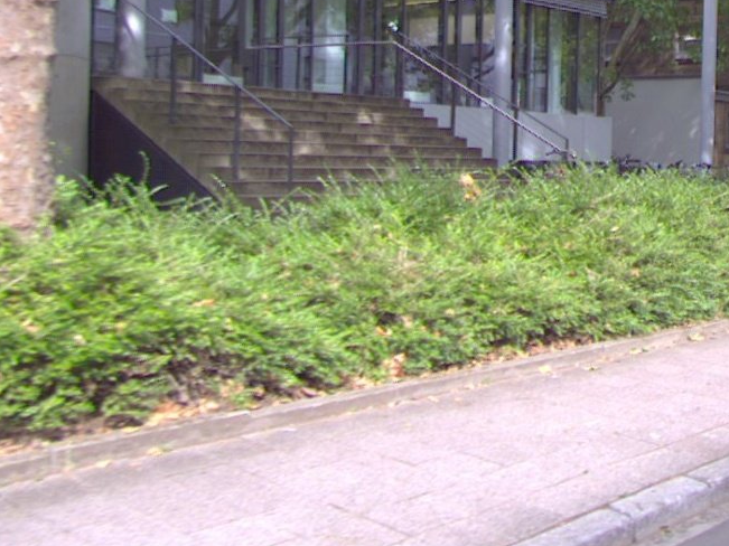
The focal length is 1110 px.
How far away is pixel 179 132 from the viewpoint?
1410cm

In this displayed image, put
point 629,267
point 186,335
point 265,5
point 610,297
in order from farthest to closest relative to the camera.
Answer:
point 265,5 > point 629,267 > point 610,297 > point 186,335

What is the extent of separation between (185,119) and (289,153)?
4.46ft

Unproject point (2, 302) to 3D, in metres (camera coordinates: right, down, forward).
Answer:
(-1.52, 0.11, 5.21)

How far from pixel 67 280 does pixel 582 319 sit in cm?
374

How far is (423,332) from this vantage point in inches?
261

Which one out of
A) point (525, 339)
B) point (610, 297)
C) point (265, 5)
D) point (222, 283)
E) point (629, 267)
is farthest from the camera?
point (265, 5)

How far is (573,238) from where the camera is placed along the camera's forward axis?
8892 millimetres

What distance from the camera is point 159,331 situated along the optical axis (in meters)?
5.50

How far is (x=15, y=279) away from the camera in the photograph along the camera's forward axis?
5.30 m

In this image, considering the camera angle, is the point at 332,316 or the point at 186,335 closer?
the point at 186,335

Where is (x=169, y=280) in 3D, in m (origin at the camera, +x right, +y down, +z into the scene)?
(-0.94, 0.02, 5.85)

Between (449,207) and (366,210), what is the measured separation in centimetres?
99

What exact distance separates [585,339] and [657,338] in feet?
2.13

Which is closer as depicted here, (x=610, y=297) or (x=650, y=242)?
(x=610, y=297)

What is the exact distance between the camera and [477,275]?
23.7 ft

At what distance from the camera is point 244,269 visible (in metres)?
6.60

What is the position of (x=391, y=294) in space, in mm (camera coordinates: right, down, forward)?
(178, 128, 6909)

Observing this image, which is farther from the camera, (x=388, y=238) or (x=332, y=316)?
(x=388, y=238)

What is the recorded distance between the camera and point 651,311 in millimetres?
8164

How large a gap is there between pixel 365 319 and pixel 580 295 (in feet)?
5.94

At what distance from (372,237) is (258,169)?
639 cm

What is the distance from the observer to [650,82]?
3816 centimetres
